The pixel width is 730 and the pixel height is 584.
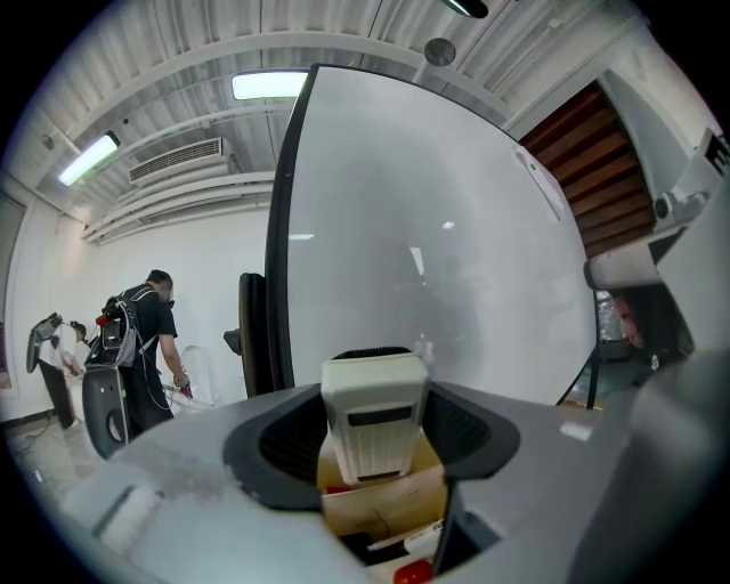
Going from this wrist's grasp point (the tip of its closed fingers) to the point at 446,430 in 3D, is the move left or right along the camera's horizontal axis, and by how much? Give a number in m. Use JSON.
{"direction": "right", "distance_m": 0.036}

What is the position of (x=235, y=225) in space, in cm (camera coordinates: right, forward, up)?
(-154.4, 162.4, 77.7)

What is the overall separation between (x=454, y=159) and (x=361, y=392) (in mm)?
371

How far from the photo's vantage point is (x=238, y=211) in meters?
1.645

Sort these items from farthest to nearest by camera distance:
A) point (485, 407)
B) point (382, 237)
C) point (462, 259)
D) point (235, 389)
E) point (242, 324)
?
1. point (235, 389)
2. point (462, 259)
3. point (382, 237)
4. point (242, 324)
5. point (485, 407)

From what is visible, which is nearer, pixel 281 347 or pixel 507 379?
pixel 281 347

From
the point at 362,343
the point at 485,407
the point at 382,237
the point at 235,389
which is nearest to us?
the point at 485,407

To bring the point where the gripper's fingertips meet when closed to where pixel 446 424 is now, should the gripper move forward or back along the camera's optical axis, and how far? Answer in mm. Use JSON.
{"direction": "back", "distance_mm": 32}

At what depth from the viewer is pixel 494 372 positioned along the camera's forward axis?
7.76 inches

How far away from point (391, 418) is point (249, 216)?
7.667 feet

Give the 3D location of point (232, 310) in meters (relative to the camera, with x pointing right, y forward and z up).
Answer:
(-1.432, 1.519, -0.194)

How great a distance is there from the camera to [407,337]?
0.558 feet

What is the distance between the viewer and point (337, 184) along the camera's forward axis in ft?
0.562

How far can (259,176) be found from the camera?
1.317 metres

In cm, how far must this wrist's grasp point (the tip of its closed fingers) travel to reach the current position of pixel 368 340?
4.8

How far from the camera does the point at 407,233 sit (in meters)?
0.189

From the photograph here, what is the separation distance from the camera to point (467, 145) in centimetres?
27.0

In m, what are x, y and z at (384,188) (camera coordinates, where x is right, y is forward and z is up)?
(0.019, 0.190, 0.126)

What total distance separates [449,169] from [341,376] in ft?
1.069

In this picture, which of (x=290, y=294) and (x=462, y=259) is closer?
(x=290, y=294)

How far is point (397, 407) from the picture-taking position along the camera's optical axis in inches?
3.46

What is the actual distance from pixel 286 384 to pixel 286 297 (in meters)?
0.075

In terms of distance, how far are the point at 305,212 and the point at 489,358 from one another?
0.287m

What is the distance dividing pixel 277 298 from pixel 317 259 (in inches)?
1.95

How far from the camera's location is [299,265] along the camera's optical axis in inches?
5.80

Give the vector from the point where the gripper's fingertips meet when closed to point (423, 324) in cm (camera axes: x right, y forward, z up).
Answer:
(5.0, 6.8, 1.9)

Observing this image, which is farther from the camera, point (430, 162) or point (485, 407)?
point (430, 162)
